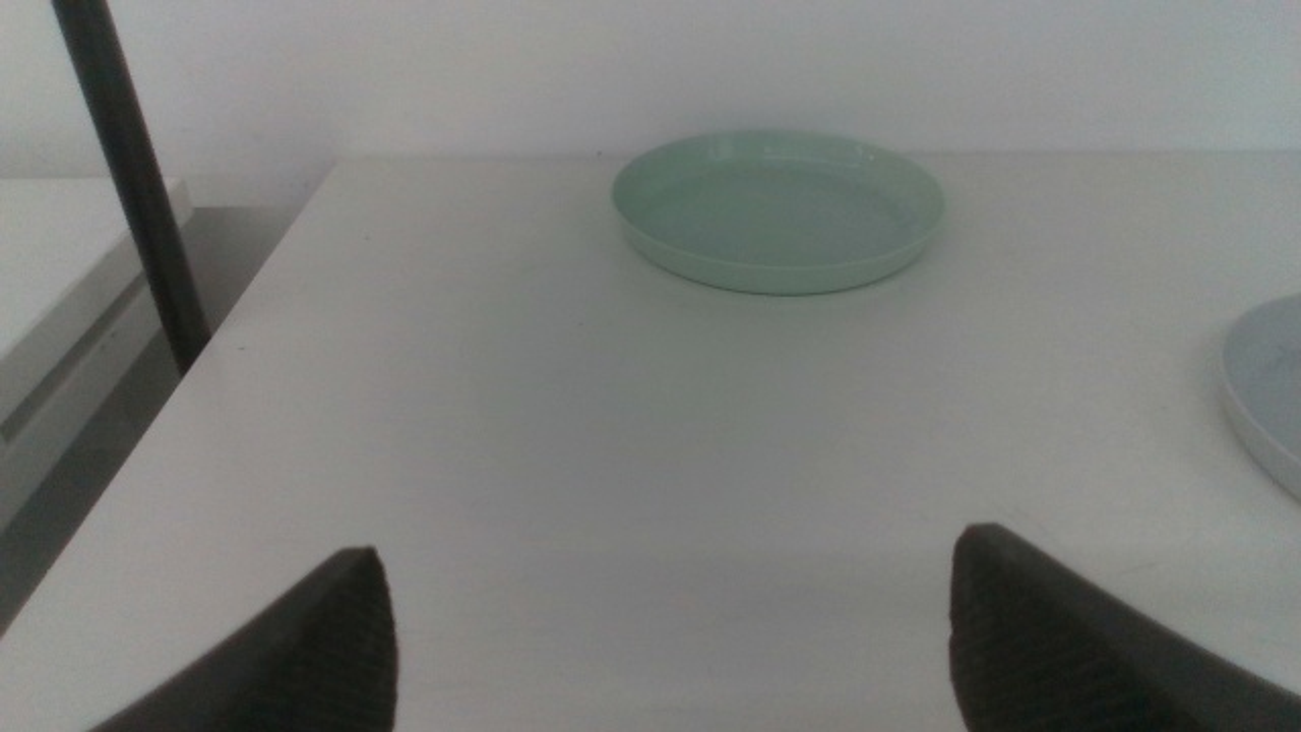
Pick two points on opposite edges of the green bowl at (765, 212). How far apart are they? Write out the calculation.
True size ≈ 18.2 cm
Edge pixels: (618, 212), (942, 212)
Size in pixels = 942 - 618 = 324 px
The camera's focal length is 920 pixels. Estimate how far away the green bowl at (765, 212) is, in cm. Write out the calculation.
Distance = focal length × true size / size in pixels = 920 × 18.2 / 324 = 51.7 cm
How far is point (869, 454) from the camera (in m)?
0.361
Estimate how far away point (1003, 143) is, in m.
0.613
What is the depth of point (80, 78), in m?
0.371
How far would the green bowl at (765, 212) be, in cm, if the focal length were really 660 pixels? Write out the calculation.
Distance = focal length × true size / size in pixels = 660 × 18.2 / 324 = 37.1 cm
